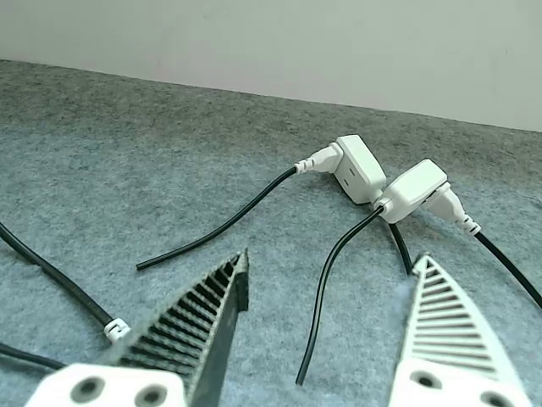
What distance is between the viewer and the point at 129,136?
0.31 metres

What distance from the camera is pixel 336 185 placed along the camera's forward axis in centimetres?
29.8

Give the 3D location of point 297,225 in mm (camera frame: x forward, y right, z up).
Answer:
(259, 18, -15)

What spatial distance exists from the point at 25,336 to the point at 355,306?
16.7 centimetres

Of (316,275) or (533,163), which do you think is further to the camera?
(533,163)

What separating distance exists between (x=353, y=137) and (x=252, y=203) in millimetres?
96

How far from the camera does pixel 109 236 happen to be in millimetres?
231

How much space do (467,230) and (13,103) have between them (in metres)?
0.37

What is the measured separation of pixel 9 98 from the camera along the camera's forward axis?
1.075 feet

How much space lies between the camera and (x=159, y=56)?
1.228ft

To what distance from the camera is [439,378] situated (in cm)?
7.7

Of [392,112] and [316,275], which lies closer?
[316,275]

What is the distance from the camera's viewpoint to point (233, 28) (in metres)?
0.36

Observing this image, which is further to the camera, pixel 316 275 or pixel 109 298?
pixel 316 275

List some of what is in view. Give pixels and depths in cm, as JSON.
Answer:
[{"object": "pale wall", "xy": [339, 43], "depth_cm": 36.5}]

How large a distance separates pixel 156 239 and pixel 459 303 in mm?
179

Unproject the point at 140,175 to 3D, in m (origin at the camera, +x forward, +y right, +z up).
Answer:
(0.276, -0.094, 0.020)

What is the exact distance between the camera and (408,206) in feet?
0.80
